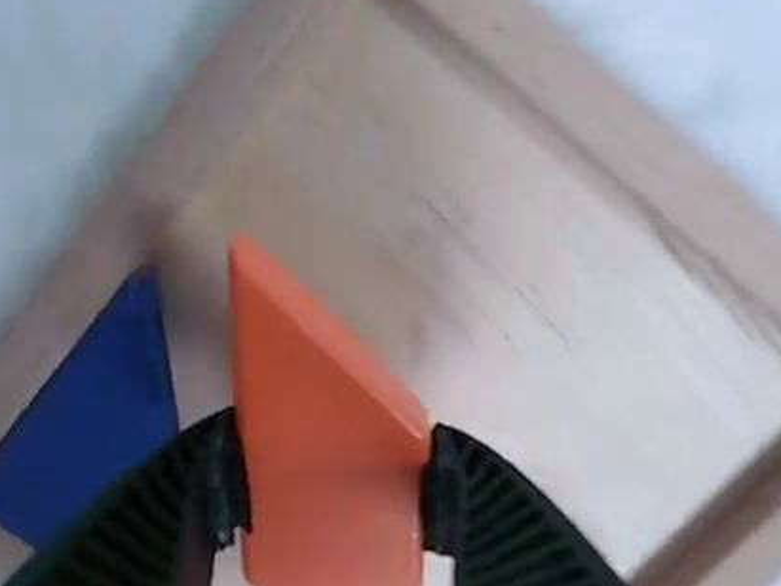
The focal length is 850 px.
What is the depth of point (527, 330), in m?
0.136
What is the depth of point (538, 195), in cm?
13.0
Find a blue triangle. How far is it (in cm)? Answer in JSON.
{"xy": [92, 429], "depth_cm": 13.8}
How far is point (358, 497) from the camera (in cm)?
11.9
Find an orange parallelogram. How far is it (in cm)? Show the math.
Pixel: (314, 370)
Edges: (247, 482), (425, 471)
Size in the image = √((425 − 247)² + (482 − 471)²) = 178 px
Real size ≈ 2.5 cm
Distance from the camera = focal length × real size ÷ size in the image = 850 × 2.5 ÷ 178 = 11.9 cm
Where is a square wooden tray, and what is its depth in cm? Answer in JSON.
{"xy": [614, 139], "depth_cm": 12.6}
